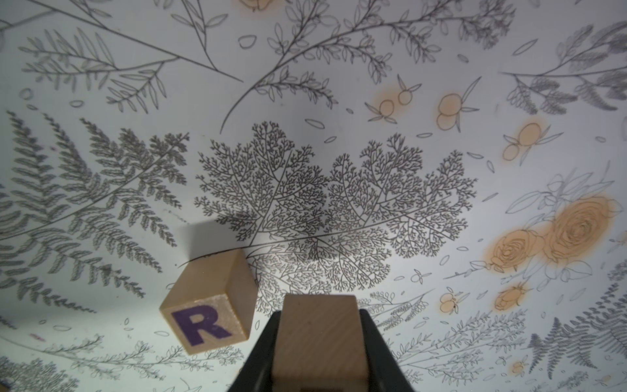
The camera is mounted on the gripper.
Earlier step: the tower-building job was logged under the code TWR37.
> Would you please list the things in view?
Two wooden blocks, dark gripper fingers, a plant-patterned surface.
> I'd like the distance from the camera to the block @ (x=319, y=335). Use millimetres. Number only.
74
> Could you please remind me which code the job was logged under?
The job was logged under the code TWR37.
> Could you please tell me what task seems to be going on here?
A gripper seems to be picking up or placing a wooden block on a patterned surface.
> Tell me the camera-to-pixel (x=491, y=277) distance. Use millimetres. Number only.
141
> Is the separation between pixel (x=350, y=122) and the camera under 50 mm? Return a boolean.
False
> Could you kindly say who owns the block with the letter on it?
I'm sorry, but I can't tell who owns it from the photo.
